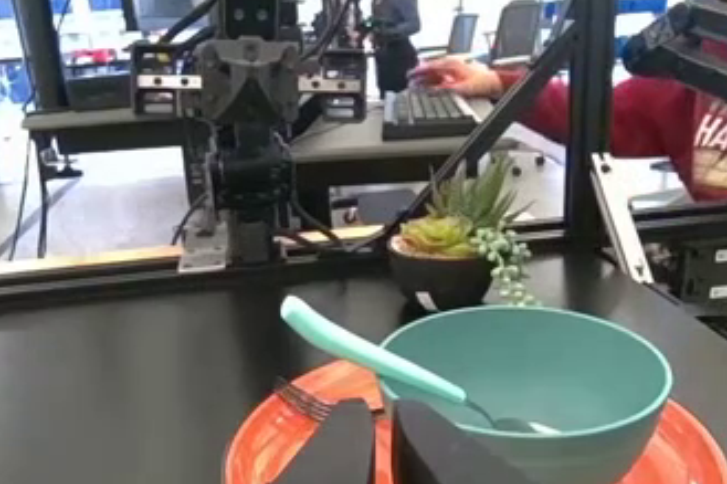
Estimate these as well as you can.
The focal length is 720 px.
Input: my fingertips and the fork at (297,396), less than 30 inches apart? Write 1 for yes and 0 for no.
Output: 1
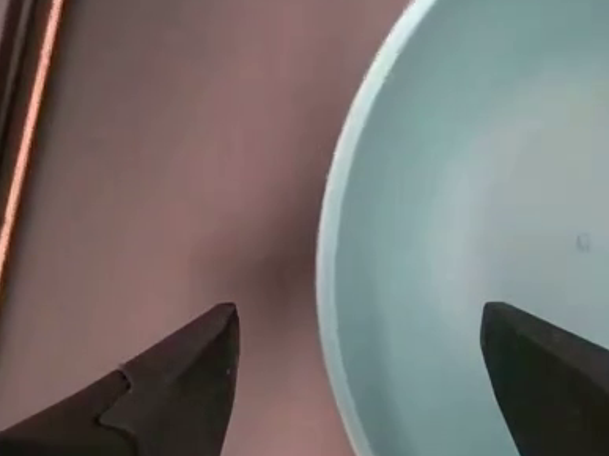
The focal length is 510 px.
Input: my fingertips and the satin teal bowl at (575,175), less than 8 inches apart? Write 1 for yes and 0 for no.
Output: 1
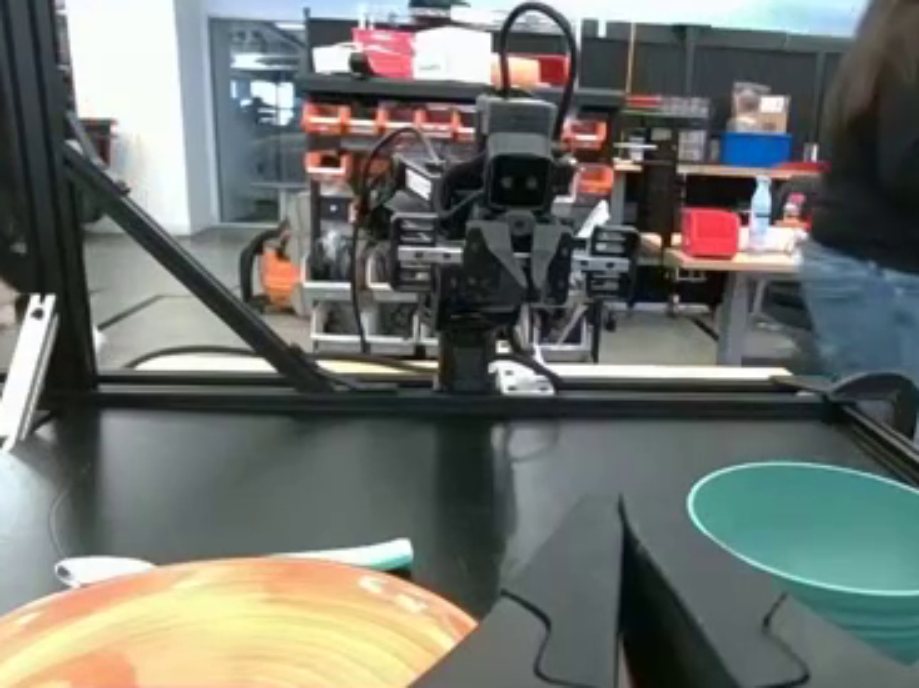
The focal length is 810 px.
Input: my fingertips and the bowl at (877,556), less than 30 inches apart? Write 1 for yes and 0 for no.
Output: 1
